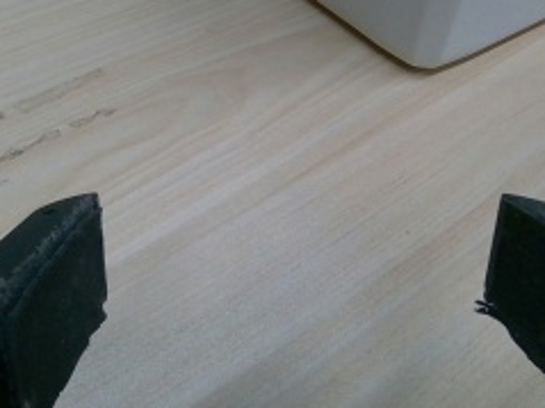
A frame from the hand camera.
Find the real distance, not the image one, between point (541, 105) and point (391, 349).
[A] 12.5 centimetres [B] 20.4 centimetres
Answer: A
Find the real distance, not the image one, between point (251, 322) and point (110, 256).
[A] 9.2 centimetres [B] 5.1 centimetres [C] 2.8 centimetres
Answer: B
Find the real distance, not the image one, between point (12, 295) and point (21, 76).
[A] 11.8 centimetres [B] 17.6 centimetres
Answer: B
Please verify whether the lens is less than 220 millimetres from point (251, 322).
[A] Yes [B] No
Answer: A
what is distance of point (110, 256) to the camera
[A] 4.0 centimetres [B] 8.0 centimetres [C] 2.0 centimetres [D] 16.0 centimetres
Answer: D
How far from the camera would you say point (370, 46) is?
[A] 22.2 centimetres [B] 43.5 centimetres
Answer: A
